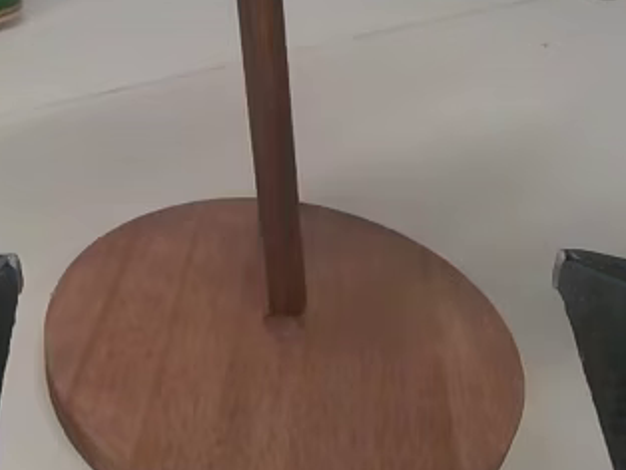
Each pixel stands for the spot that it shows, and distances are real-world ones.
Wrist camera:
pixel 114,285 / pixel 445,393 distance	10.1 cm.
pixel 339,459 z-depth	19.9 cm.
pixel 435,343 distance from viewpoint	23.8 cm.
camera-to-pixel 106,279 distance	23.8 cm.
camera depth of pixel 379,214	31.7 cm.
pixel 445,393 camera depth	22.2 cm.
pixel 114,285 observed depth	23.6 cm.
sensor-to-pixel 248,339 distance	22.7 cm.
